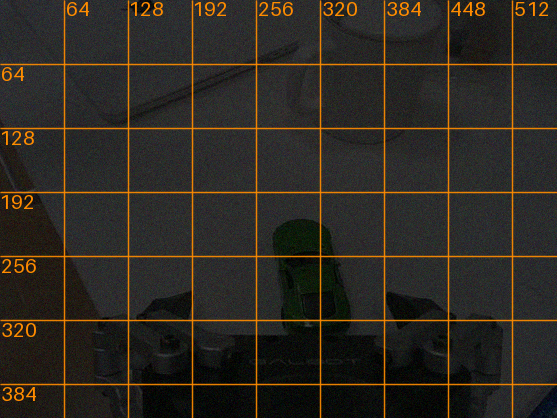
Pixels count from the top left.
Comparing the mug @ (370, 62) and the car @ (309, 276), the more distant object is the mug.
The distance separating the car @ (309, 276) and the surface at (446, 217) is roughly 125 millimetres.
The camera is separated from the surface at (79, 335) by 981 millimetres.
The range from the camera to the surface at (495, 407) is 218 millimetres.
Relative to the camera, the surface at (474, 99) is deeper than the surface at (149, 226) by 107 millimetres.
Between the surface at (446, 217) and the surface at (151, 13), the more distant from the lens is the surface at (151, 13).
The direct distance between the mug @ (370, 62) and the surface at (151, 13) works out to 277 millimetres.
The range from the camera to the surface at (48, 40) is 402 millimetres.
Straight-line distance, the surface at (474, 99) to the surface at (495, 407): 278 millimetres.
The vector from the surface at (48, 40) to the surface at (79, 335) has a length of 794 millimetres.
